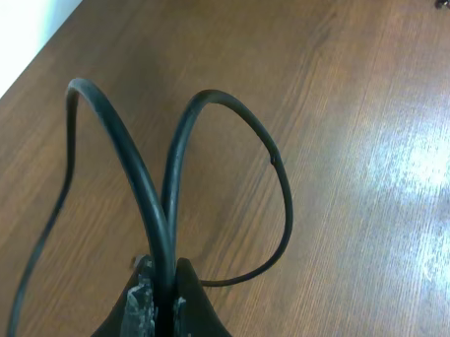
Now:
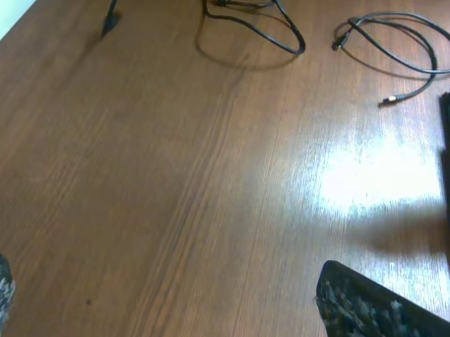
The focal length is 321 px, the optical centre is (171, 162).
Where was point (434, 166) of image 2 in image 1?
out of view
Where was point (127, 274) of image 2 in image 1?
[204, 217]
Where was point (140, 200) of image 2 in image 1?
[218, 151]
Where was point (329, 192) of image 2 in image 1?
[420, 157]
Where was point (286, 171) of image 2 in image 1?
[372, 133]
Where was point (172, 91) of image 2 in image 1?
[253, 48]
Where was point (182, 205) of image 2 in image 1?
[261, 158]
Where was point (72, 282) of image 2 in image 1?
hidden
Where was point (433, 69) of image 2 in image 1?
out of view
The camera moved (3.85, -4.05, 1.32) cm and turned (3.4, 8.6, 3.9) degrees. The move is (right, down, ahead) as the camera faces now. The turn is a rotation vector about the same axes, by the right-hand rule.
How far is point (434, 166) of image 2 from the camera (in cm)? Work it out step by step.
Same point in image 1: out of view, so can't triangulate
Depth: about 45.3 cm
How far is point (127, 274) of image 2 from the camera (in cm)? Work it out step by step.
Same point in image 1: (204, 217)
Lens distortion: small
Corrected for the turn = (204, 217) rotated by (-3.4, -8.6, -3.9) degrees = (160, 236)
Disparity in y = 236 - 274 = -38 px
Pixels from centre = 236 - 162 = 74 px
Depth = (focal length * move down - pixels from centre * move ahead) / disparity = (321 * (-4.05) - 74 * 1.32) / (-38) = (-1300.05 - 97.68) / (-38) = -1397.73 / (-38) = 36.8 cm
